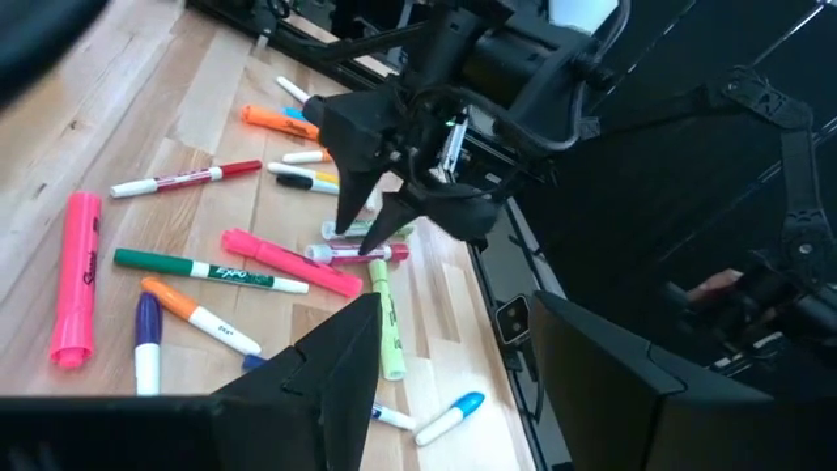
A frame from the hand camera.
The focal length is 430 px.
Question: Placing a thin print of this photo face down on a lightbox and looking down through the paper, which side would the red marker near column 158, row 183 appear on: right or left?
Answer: right

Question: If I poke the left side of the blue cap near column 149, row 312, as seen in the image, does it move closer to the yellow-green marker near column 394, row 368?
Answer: yes

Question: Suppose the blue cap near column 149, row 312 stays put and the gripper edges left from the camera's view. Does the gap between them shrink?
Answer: yes

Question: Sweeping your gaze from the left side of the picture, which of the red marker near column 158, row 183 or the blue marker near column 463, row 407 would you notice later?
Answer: the blue marker

